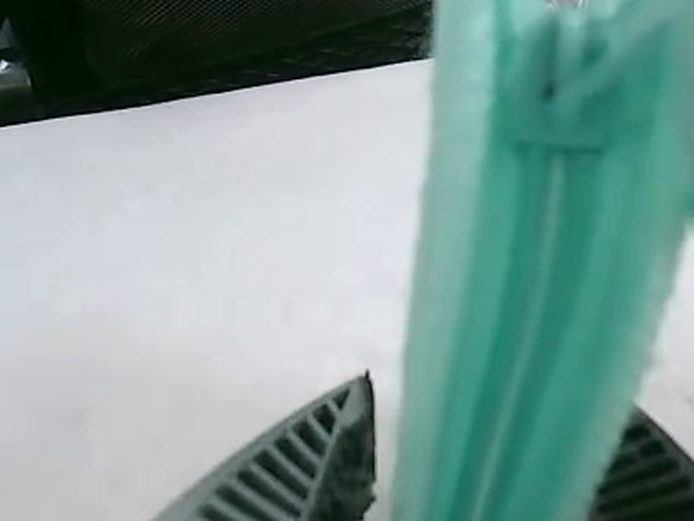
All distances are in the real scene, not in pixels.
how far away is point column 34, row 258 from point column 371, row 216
about 14.7 cm

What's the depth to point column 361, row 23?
about 64.5 cm

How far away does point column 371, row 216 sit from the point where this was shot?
about 34.9 cm

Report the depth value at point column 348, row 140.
about 39.1 cm

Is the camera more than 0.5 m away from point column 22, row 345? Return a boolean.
false

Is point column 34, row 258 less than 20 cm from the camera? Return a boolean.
false

